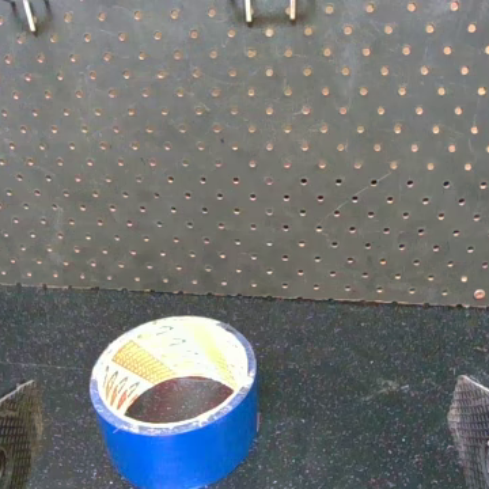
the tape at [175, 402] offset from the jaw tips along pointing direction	5 inches.
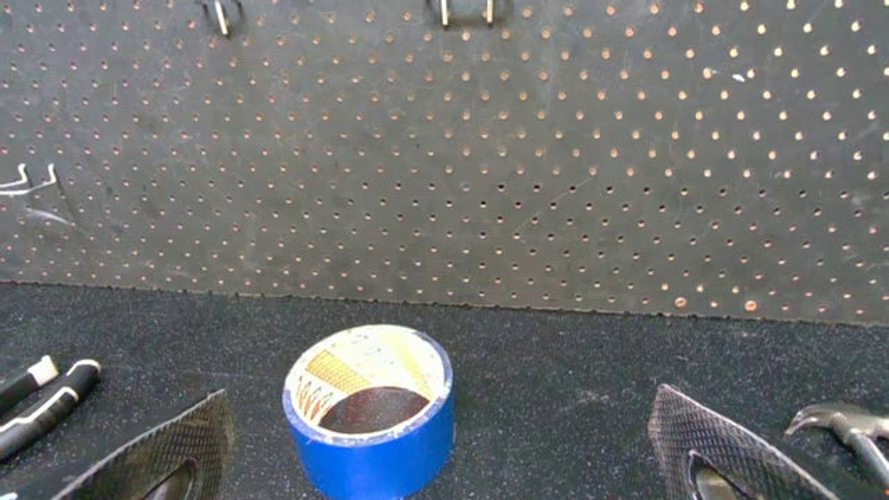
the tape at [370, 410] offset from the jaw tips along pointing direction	5 inches.
